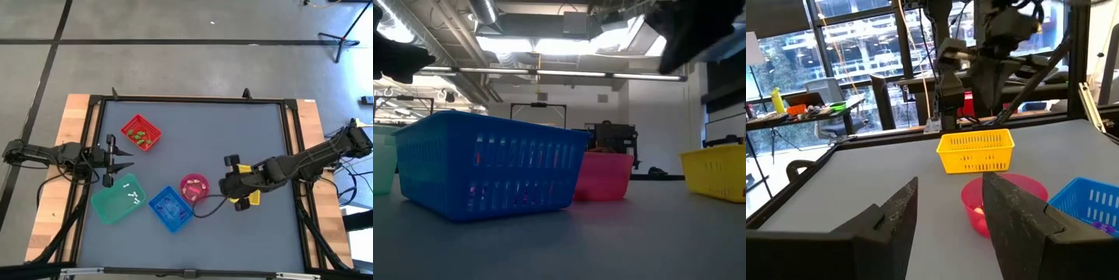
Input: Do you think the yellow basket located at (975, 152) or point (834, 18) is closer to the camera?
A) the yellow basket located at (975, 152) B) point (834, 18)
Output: A) the yellow basket located at (975, 152)
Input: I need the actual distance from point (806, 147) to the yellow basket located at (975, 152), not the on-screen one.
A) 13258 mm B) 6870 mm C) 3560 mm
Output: C) 3560 mm
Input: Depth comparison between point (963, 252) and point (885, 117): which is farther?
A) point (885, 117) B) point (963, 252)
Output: A) point (885, 117)
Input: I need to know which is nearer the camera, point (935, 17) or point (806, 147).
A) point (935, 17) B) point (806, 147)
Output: A) point (935, 17)
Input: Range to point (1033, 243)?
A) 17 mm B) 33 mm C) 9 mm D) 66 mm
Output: D) 66 mm
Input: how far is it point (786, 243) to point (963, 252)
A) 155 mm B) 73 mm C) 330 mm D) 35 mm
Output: C) 330 mm
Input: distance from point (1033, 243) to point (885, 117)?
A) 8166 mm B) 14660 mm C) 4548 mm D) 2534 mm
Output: D) 2534 mm
